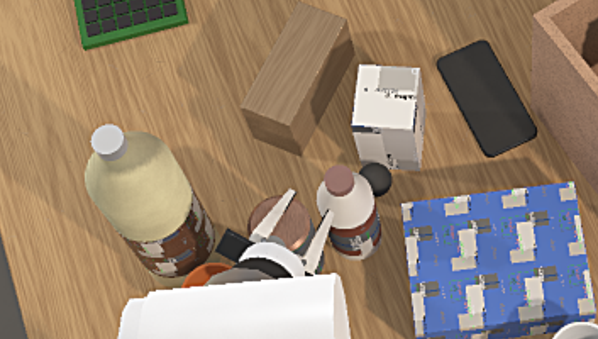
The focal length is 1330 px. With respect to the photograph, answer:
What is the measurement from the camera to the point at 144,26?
1643 millimetres

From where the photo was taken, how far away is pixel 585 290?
4.535 ft

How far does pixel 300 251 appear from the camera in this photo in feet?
4.607

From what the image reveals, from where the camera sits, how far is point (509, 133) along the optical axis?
152.4 centimetres

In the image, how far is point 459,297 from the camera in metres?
1.400

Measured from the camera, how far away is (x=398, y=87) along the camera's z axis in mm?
1447

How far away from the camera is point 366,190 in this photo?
1.393 m

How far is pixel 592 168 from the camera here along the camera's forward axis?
1451mm

